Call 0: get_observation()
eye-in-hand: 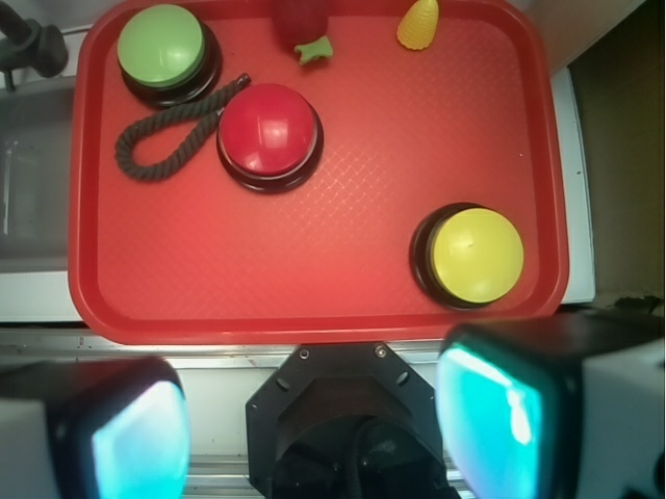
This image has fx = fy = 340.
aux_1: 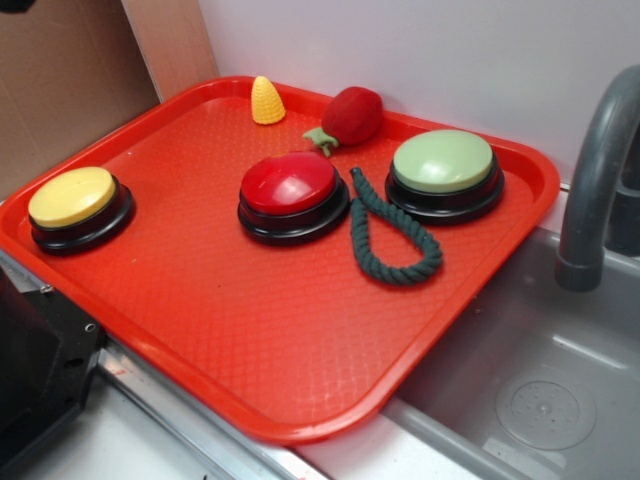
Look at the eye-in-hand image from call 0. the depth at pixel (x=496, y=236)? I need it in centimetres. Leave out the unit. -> 25.4
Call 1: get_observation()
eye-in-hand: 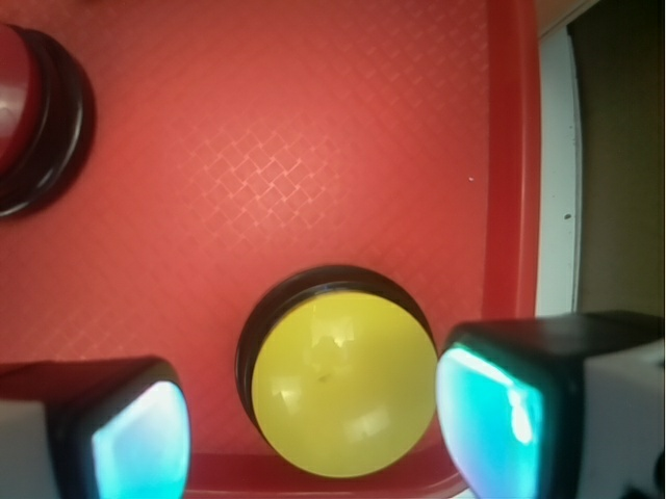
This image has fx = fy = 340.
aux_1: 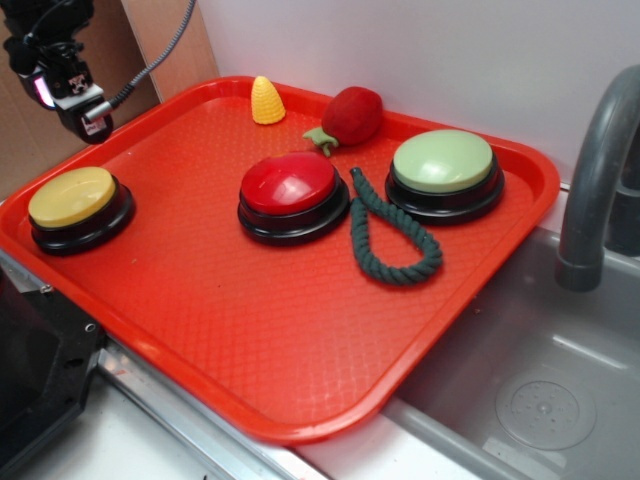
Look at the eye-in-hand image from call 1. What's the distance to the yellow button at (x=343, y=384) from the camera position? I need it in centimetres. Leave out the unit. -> 12.2
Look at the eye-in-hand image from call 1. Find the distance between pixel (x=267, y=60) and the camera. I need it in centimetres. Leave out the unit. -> 15.4
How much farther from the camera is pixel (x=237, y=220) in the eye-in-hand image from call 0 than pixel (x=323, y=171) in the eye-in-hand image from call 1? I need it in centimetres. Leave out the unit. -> 13.0
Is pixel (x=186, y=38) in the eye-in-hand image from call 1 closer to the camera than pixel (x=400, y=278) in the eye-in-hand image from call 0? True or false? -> true
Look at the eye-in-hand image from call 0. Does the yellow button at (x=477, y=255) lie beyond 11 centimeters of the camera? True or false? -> true
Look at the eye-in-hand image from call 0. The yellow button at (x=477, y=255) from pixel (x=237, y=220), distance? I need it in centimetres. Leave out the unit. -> 19.1
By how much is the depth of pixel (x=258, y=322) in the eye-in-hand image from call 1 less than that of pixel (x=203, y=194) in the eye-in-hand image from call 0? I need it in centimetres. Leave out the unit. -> 15.2
